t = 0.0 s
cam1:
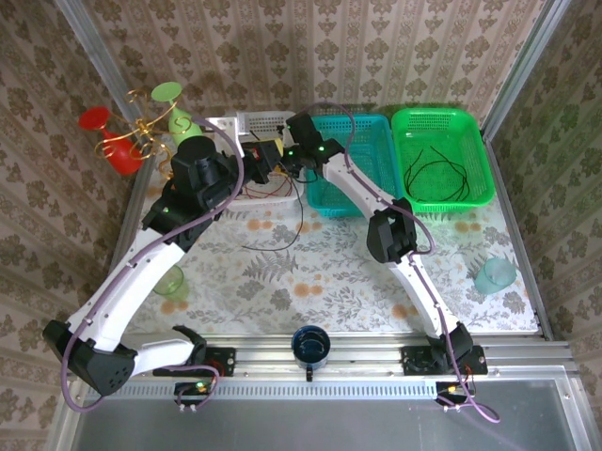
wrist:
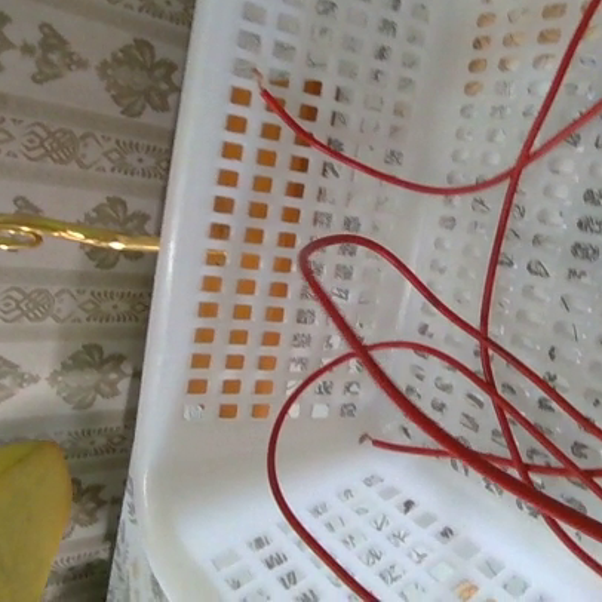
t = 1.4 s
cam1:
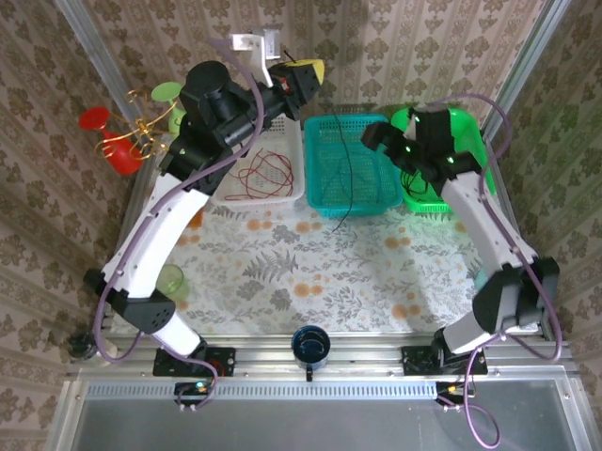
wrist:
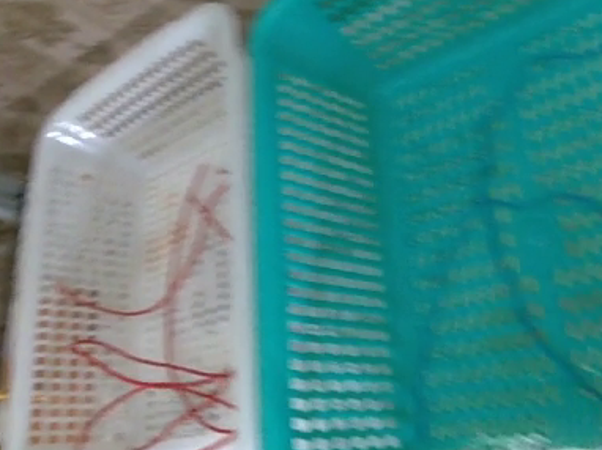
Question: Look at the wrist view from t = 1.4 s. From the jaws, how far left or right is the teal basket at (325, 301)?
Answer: 0.7 inches to the right

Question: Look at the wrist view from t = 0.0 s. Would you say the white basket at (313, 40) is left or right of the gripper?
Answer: left

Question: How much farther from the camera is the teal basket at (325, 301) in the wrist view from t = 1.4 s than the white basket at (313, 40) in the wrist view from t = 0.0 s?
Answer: 5.6 inches

